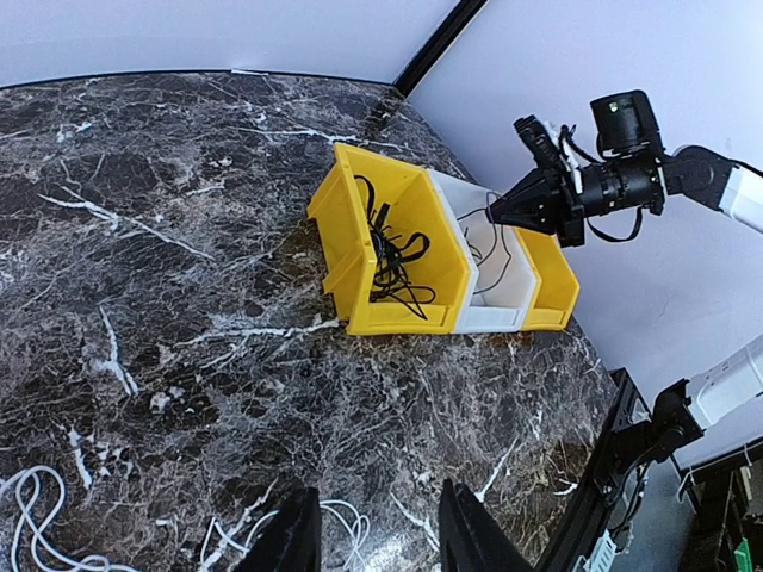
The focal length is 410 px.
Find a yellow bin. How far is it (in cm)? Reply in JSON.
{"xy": [401, 184], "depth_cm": 44.0}
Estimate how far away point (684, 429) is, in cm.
39.2
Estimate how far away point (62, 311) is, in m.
0.23
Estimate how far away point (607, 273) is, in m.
0.65
